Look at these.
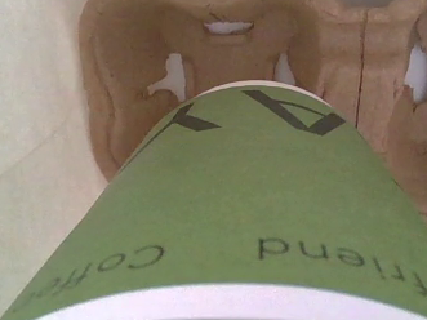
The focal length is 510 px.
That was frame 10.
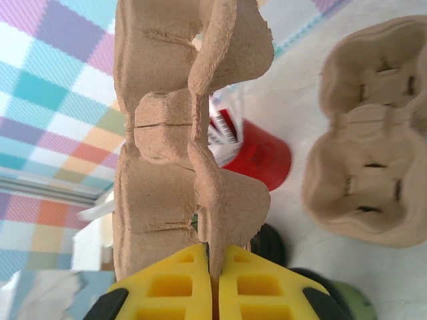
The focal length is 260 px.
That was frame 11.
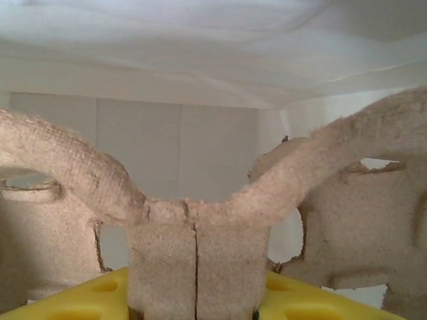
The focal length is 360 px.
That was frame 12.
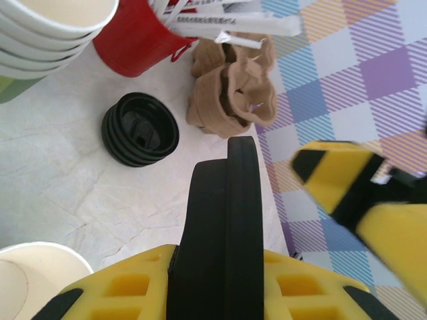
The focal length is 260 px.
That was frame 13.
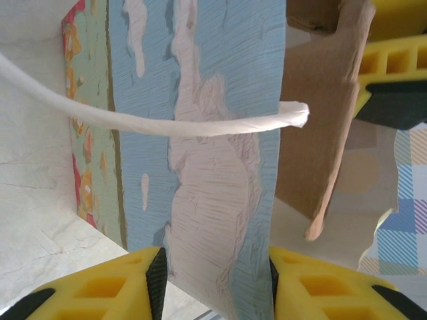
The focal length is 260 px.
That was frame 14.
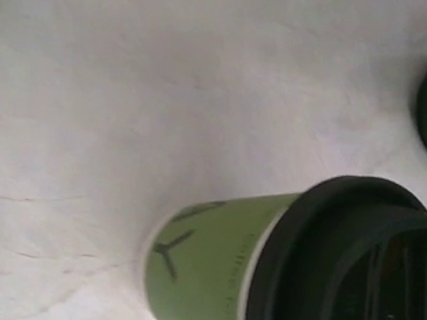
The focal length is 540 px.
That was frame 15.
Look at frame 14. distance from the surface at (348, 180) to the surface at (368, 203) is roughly 1.9 centimeters
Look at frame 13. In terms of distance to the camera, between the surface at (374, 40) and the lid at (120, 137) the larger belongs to the surface at (374, 40).
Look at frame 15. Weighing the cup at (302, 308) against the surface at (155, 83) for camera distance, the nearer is the cup at (302, 308).
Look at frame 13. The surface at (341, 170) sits 18.8 centimeters from the camera.
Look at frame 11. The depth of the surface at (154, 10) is 12.9 centimeters.
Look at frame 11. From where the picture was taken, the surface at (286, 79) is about 45.3 centimeters away.
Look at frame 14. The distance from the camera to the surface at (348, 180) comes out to 17.6 centimeters.
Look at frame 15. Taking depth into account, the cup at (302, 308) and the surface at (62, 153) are 12.7 centimeters apart.
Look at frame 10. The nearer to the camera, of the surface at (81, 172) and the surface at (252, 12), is the surface at (252, 12).
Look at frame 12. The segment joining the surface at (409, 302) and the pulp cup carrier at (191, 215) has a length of 8.6 centimeters.
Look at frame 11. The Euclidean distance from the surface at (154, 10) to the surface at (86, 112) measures 55.6 centimeters.
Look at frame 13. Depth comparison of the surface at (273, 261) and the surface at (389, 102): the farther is the surface at (389, 102).
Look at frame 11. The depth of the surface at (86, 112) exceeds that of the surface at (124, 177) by 47.8 centimeters.
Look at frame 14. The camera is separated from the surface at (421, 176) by 64.2 centimeters.
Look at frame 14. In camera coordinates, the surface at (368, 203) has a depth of 16.7 centimeters.
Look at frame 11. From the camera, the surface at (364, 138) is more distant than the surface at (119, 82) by 10.5 centimeters.
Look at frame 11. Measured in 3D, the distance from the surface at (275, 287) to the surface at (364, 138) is 22.5 centimeters.
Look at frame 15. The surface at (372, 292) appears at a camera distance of 15.6 centimeters.
